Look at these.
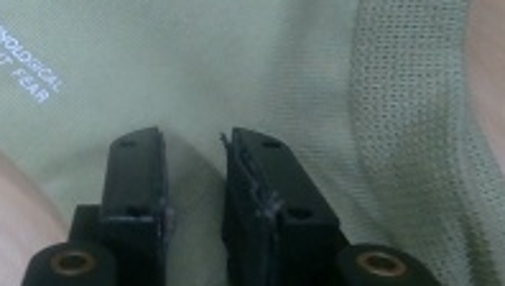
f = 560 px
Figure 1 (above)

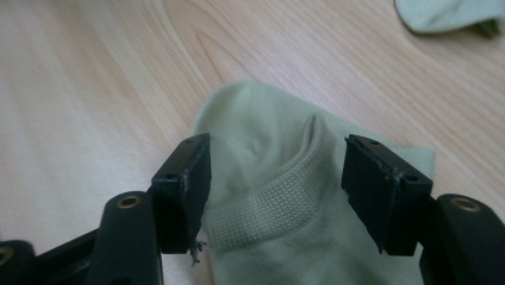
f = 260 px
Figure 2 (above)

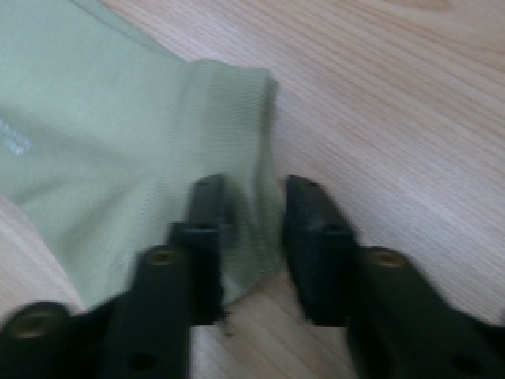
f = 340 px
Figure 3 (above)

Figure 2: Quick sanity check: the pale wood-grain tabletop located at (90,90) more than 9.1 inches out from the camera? no
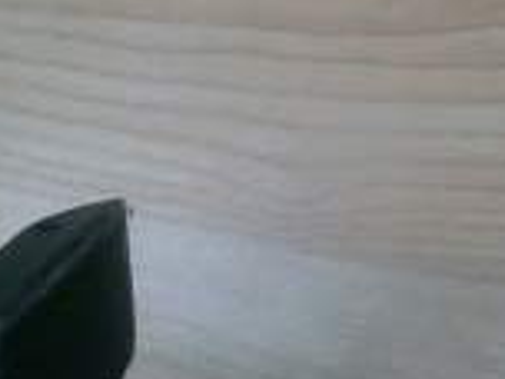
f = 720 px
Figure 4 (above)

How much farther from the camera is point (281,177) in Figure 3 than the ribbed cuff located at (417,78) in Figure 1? 0.9 inches
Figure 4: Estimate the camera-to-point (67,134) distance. 6.6 inches
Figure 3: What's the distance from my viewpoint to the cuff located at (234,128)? 4.1 inches
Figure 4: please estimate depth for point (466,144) 5.7 inches
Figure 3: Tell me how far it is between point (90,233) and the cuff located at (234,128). 2.1 inches
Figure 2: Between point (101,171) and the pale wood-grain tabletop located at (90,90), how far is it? 1.8 inches
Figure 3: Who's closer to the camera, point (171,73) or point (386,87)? point (171,73)
